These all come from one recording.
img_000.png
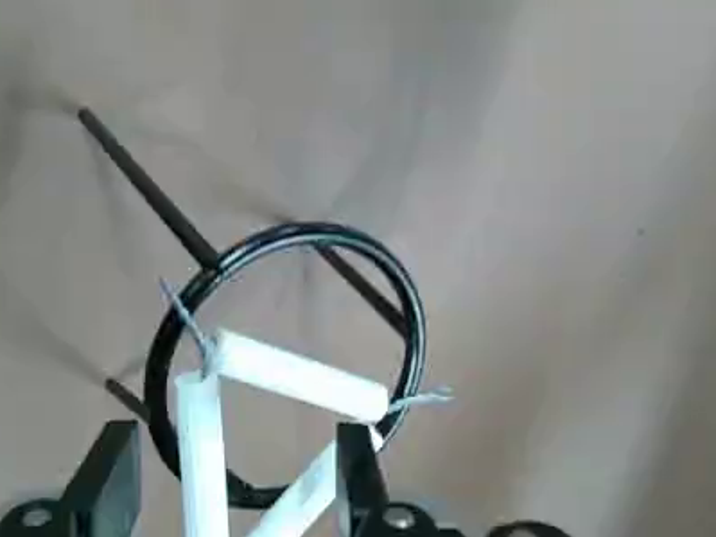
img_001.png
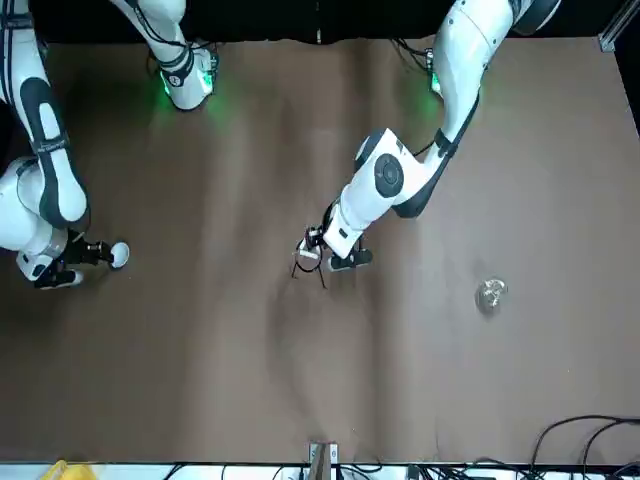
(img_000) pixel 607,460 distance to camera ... 499 mm
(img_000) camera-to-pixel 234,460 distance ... 340 mm
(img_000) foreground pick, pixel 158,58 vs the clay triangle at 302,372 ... the clay triangle at 302,372
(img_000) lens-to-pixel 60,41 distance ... 243 mm
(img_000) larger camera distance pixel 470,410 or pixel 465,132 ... pixel 470,410
